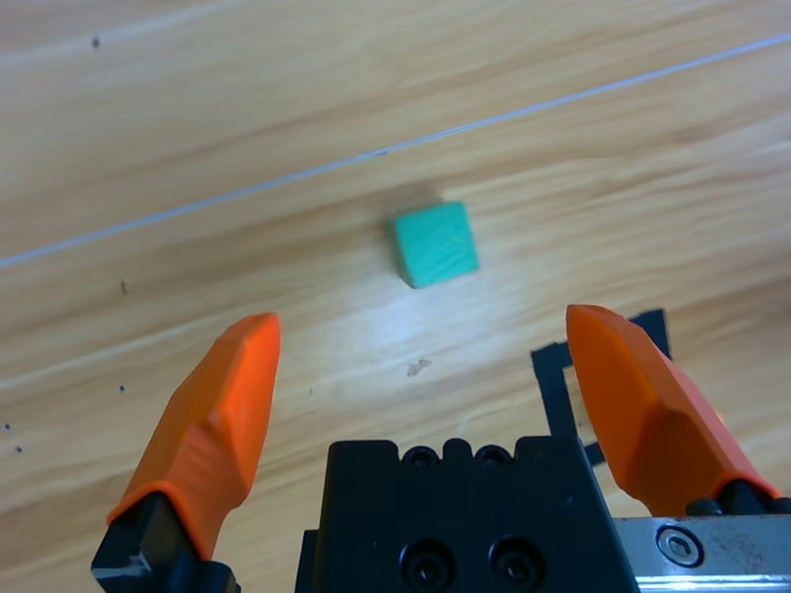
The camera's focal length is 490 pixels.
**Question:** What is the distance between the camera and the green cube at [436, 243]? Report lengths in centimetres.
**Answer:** 27.0

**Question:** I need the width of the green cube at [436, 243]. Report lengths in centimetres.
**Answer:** 4.6

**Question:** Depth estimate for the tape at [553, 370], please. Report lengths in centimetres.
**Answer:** 33.9

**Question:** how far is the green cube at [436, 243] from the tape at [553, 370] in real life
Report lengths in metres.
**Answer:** 0.137

